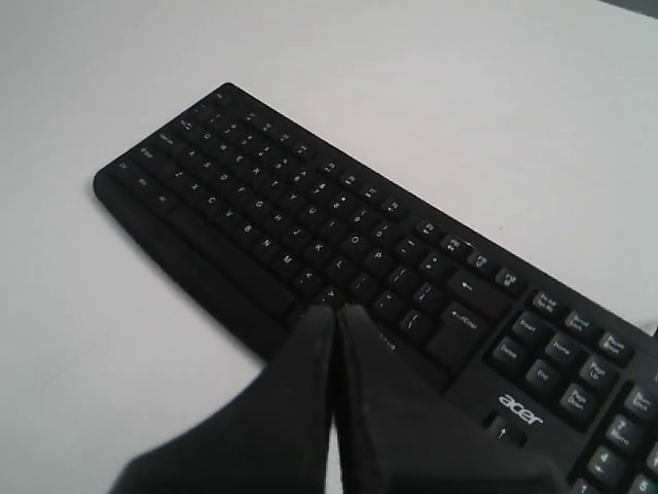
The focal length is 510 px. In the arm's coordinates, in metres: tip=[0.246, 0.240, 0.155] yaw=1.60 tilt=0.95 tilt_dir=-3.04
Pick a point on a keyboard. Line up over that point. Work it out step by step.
Keyboard: pixel (261, 218)
Where the gripper would land: (354, 477)
Gap right in the picture ~ -0.059 m
Gap up in the picture ~ 0.154 m
Picture right, in the arm's axes = (cos(yaw), sin(yaw)) = (cos(1.60), sin(1.60)) = (-0.029, 1.000)
Picture up, in the arm's axes = (-sin(yaw), cos(yaw)) = (-1.000, -0.029)
Move = gap right * picture right + gap up * picture up = -0.059 * (-0.029, 1.000) + 0.154 * (-1.000, -0.029) = (-0.152, -0.063) m
Goal = tip + move = (0.246, 0.240) + (-0.152, -0.063) = (0.094, 0.177) m
Length of the move = sqrt((-0.152)**2 + (-0.063)**2) = 0.165 m
Already lined up (within 0.02 m)? 0.165 >= 0.02, so no
